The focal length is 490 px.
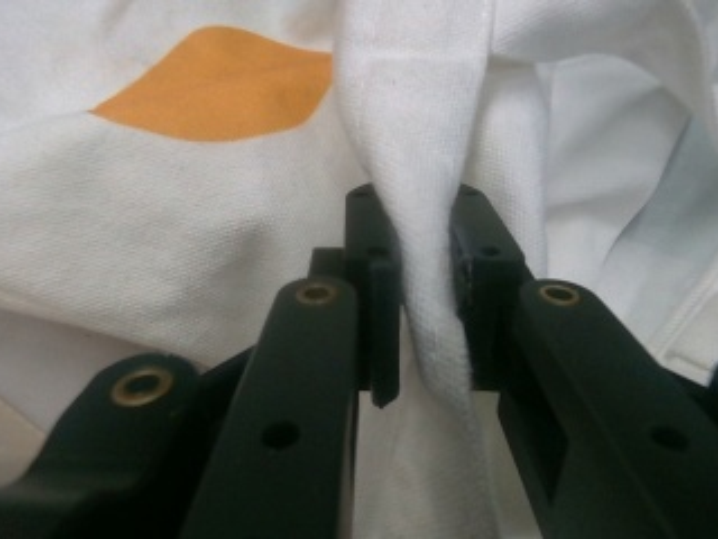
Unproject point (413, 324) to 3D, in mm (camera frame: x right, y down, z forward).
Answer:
(10, 10, 86)

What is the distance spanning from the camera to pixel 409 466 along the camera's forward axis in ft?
0.291

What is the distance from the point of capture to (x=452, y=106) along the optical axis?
0.323ft

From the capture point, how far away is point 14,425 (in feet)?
0.456

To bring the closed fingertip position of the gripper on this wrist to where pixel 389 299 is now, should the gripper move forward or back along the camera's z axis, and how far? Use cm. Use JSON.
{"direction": "back", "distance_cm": 2.6}

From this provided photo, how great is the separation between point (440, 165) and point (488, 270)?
2.8cm

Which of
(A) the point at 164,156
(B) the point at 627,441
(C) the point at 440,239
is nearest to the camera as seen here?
(B) the point at 627,441

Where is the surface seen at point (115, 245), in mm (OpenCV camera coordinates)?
(-55, -5, 111)

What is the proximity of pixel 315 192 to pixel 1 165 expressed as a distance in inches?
2.77

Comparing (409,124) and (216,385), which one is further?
(409,124)

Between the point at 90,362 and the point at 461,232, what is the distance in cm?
11.9

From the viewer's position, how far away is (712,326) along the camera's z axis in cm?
12.6

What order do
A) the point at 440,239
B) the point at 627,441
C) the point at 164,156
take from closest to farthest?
1. the point at 627,441
2. the point at 440,239
3. the point at 164,156

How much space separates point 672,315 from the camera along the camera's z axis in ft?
0.449

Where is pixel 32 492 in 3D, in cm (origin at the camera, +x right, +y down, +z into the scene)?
(-3.0, 2.0, 4.5)

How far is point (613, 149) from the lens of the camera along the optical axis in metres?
0.139

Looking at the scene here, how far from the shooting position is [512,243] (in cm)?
8.3

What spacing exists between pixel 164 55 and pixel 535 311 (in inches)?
5.74

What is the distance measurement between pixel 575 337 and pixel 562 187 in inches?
3.09

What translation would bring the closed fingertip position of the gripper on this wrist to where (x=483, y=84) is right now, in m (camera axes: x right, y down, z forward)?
(0.019, -0.037, 0.002)

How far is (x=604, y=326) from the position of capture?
0.067 m

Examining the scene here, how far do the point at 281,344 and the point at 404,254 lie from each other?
0.033 metres

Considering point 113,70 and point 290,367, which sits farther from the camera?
point 113,70

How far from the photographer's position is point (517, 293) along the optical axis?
0.079 meters

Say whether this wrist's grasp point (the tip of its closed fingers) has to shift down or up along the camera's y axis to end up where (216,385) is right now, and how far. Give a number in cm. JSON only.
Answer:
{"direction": "down", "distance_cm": 2.0}

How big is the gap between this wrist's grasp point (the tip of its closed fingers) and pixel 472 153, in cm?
2.7
